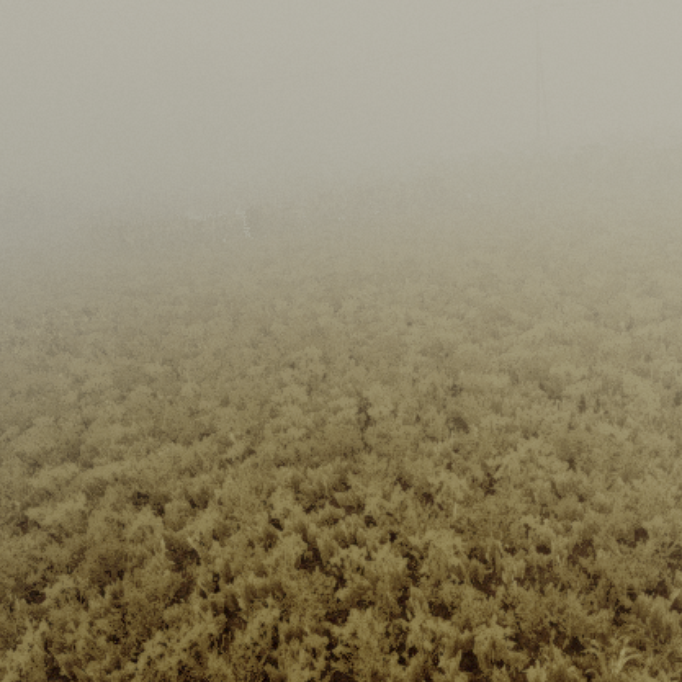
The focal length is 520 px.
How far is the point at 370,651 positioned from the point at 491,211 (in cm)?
2232

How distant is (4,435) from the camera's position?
36.0 ft

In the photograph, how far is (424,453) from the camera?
26.1 ft

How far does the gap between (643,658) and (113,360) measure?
40.9 feet

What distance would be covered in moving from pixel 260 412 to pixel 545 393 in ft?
17.0

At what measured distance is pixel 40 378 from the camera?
43.0 feet

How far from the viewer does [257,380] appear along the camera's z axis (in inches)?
453

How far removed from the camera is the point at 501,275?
48.0 feet

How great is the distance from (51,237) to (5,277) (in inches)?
561

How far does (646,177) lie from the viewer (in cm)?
2584

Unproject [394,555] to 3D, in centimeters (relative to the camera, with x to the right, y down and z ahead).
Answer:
(66, 255, 616)

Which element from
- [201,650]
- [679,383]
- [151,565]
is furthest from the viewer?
[679,383]

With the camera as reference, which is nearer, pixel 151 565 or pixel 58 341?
pixel 151 565

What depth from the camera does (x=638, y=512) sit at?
589 centimetres

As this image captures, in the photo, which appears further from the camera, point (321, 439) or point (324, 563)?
point (321, 439)

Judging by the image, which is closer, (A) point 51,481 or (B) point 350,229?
(A) point 51,481

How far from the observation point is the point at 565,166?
28.8 metres

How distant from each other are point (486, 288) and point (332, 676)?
11.1 m

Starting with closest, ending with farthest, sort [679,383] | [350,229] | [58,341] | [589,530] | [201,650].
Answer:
[201,650], [589,530], [679,383], [58,341], [350,229]

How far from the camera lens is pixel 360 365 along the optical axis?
1078cm

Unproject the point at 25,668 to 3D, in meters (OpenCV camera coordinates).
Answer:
(-3.10, 3.25, 5.47)

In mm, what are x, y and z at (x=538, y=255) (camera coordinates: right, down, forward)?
(6494, -2777, 16563)
